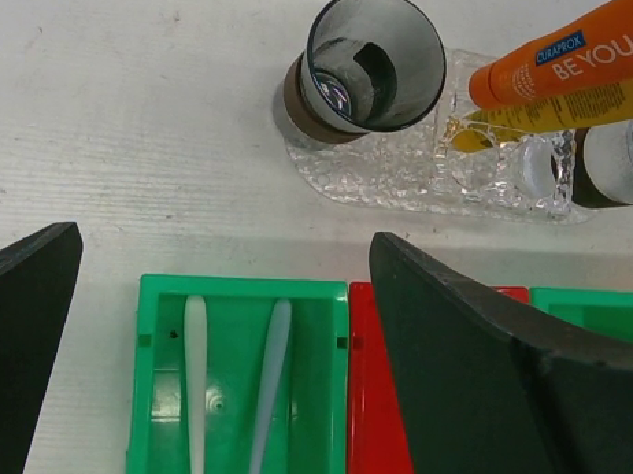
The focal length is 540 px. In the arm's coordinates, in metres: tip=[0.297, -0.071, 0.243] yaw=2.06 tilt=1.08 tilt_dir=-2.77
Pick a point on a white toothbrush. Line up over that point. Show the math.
White toothbrush: pixel (281, 315)
Where the gripper would land: (165, 259)
Gap right in the picture ~ 0.080 m
Gap up in the picture ~ -0.038 m
Picture right, in the arm's axes = (cos(yaw), sin(yaw)) = (cos(2.06), sin(2.06)) = (-0.470, 0.883)
Picture up, in the arm's axes = (-sin(yaw), cos(yaw)) = (-0.883, -0.470)
Move = gap right * picture right + gap up * picture up = 0.080 * (-0.470, 0.883) + (-0.038) * (-0.883, -0.470) = (-0.004, 0.089) m
Target = tip + move = (0.297, -0.071) + (-0.004, 0.089) = (0.293, 0.018) m
Length of the move = sqrt((-0.004)**2 + 0.089**2) = 0.089 m
Lined up before moving (within 0.02 m)? 0.089 >= 0.02, so no
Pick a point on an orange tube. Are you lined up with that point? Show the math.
Orange tube: pixel (629, 40)
Where the gripper would land: (165, 259)
Gap right in the picture ~ 0.183 m
Gap up in the picture ~ 0.092 m
Picture right, in the arm's axes = (cos(yaw), sin(yaw)) = (cos(2.06), sin(2.06)) = (-0.470, 0.883)
Picture up, in the arm's axes = (-sin(yaw), cos(yaw)) = (-0.883, -0.470)
Move = gap right * picture right + gap up * picture up = 0.183 * (-0.470, 0.883) + 0.092 * (-0.883, -0.470) = (-0.167, 0.118) m
Target = tip + move = (0.297, -0.071) + (-0.167, 0.118) = (0.130, 0.047) m
Length of the move = sqrt((-0.167)**2 + 0.118**2) = 0.204 m
Lined up (within 0.02 m)? 0.204 >= 0.02, so no
